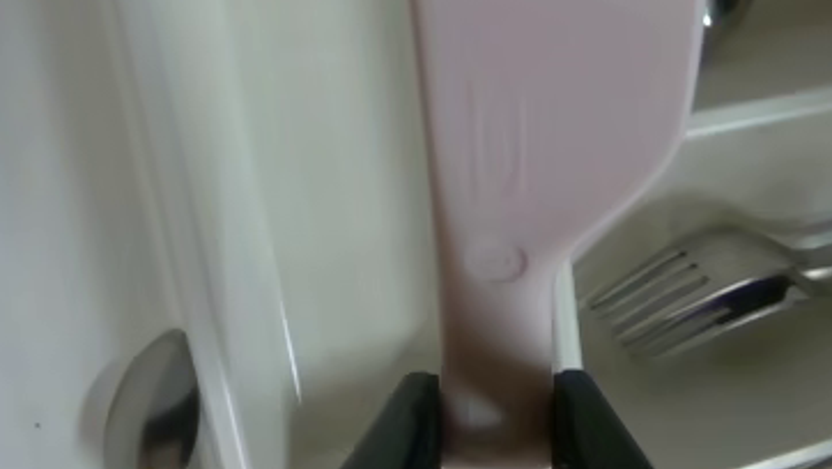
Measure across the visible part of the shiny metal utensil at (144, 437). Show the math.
Real size: about 2.5 cm
Endpoints: (107, 425), (192, 454)
Apparent size = sqrt((192 - 107)^2 + (454 - 425)^2) = 90 px
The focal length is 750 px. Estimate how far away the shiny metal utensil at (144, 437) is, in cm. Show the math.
Depth = focal length * real size / apparent size = 750 * 2.5 / 90 = 20.8 cm
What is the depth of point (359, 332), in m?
0.218
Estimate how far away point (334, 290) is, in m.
0.214
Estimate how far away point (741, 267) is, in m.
0.231
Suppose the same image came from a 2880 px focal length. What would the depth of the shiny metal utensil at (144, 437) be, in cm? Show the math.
Depth = focal length * real size / apparent size = 2880 * 2.5 / 90 = 80.0 cm
